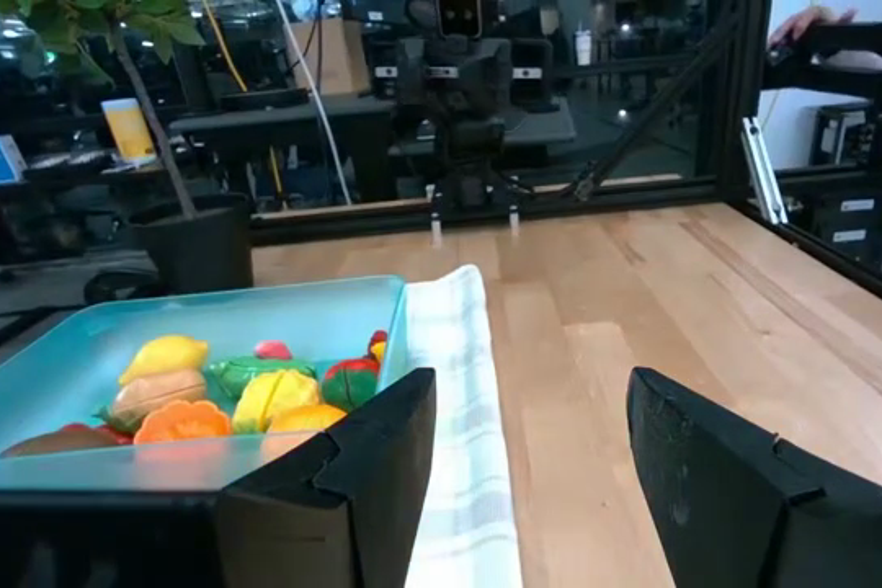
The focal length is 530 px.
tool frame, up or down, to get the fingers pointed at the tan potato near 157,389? down
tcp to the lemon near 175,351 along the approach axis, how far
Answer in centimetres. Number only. 24.8
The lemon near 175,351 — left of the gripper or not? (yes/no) yes
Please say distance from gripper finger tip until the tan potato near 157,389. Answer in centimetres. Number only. 34.9
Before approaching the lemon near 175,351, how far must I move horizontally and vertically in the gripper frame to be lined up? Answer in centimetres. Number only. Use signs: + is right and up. -23.7, -11.0
